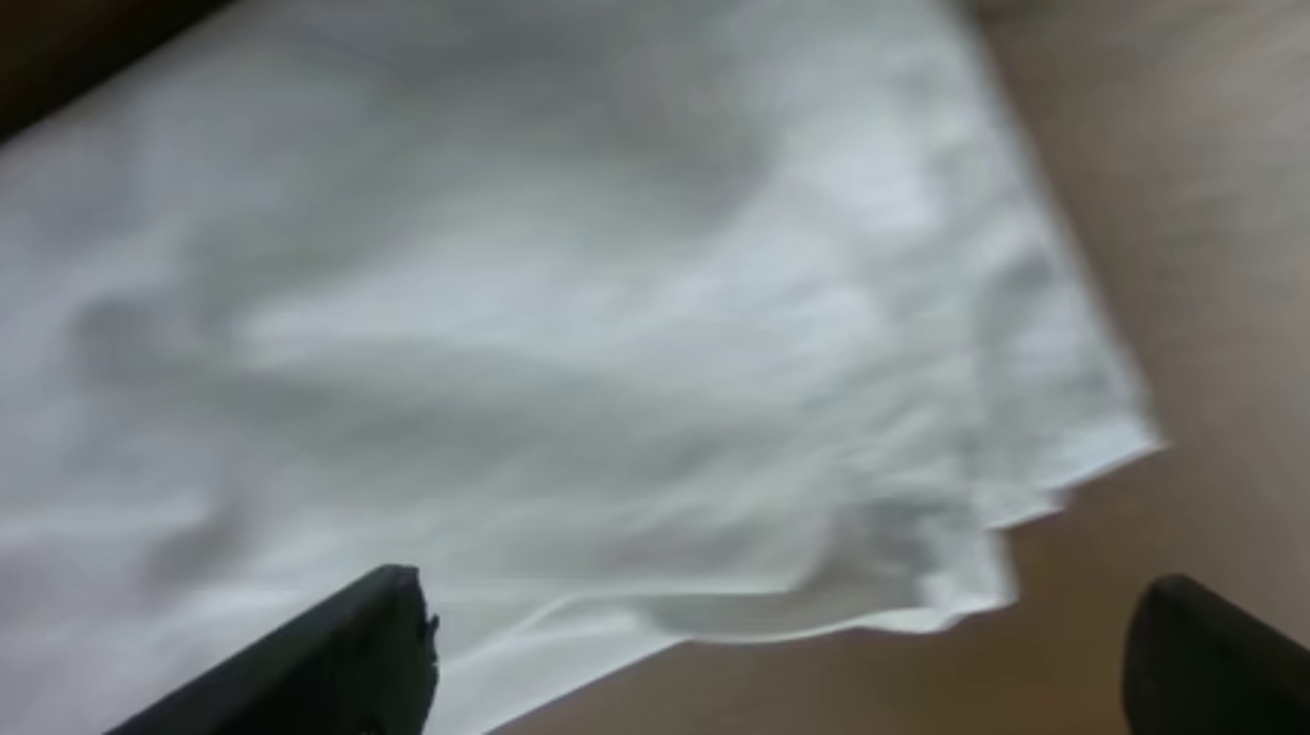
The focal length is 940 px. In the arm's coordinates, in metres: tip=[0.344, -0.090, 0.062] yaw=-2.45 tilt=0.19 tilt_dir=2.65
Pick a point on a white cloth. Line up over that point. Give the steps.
White cloth: at (527, 279)
Going straight down, the gripper lands at: (749, 236)
Error right in the image ~ -0.037 m
Error up in the image ~ -0.007 m
Image right, in the arm's axes = (cos(yaw), sin(yaw)) = (cos(-2.45), sin(-2.45)) = (-0.770, -0.638)
Image up, in the arm's axes = (-sin(yaw), cos(yaw)) = (0.638, -0.770)
Move = error right * image right + error up * image up = -0.037 * (-0.770, -0.638) + (-0.007) * (0.638, -0.770) = (0.024, 0.029) m
Goal = tip + move = (0.344, -0.090) + (0.024, 0.029) = (0.368, -0.061) m
Distance to move = sqrt(0.024**2 + 0.029**2) = 0.038 m
Already lined up (within 0.02 m)? 0.038 >= 0.02, so no
